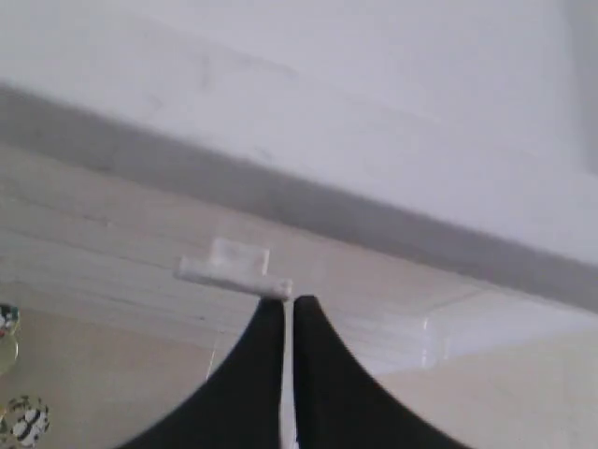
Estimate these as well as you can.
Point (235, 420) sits 6.5 cm from the camera.
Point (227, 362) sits 8.4 cm from the camera.
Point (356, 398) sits 7.2 cm from the camera.
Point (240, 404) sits 7.0 cm from the camera.
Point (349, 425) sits 6.4 cm from the camera.
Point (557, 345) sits 37.4 cm from the camera.
